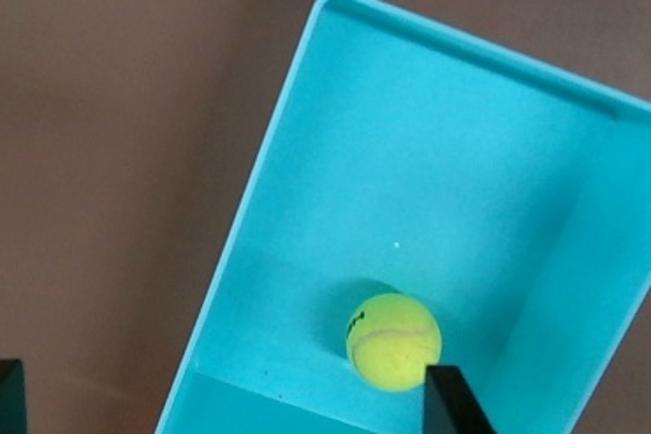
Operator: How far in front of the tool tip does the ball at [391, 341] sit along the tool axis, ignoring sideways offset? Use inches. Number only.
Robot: 10.9
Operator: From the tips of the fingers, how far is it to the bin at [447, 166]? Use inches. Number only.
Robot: 13.8
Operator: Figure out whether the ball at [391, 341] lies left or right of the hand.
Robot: right
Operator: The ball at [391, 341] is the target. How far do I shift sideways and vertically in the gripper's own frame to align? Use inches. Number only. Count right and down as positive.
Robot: [3.6, 4.4]
